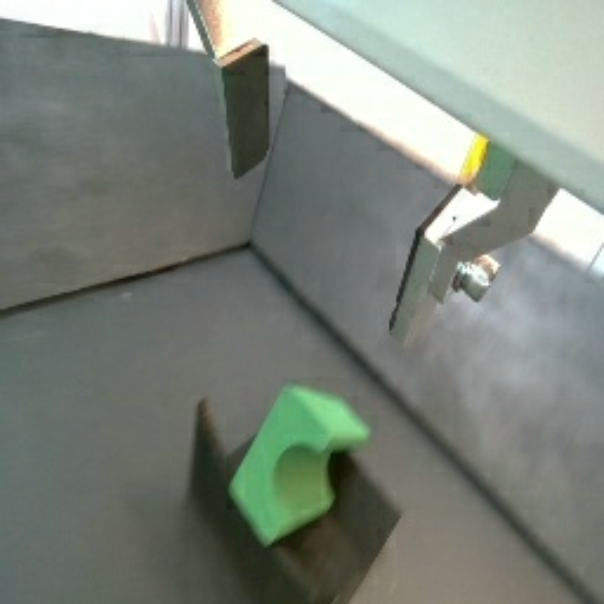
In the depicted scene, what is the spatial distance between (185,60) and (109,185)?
0.171 metres

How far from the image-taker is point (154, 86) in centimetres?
44.7

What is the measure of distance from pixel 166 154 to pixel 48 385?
24.3 cm

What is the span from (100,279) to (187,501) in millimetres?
214

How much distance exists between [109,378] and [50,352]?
5.7cm

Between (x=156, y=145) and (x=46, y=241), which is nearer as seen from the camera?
(x=46, y=241)

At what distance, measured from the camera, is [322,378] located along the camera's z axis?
400 millimetres

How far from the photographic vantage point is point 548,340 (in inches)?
14.62

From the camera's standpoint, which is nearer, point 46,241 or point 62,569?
point 62,569

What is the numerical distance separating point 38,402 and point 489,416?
40.8 cm

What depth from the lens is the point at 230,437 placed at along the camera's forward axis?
32.1cm

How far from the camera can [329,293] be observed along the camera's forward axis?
463 millimetres

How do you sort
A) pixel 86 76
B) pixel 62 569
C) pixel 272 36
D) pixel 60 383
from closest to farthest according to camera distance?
pixel 62 569 < pixel 60 383 < pixel 86 76 < pixel 272 36

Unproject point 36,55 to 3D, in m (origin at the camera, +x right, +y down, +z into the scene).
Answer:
(-0.260, -0.188, 0.368)

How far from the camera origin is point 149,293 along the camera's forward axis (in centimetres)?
41.4

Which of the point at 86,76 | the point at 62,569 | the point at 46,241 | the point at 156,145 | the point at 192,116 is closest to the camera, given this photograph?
the point at 62,569

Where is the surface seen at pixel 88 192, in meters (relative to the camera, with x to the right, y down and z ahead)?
(-0.219, -0.089, 0.389)

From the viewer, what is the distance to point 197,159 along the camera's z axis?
1.569 ft

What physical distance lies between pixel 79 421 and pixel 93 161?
0.216 m

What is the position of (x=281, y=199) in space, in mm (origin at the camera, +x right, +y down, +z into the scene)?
(-19, -113, 530)

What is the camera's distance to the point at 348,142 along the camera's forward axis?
1.714 ft

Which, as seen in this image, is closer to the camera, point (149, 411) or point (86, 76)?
point (149, 411)

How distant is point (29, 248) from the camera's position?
0.350 meters
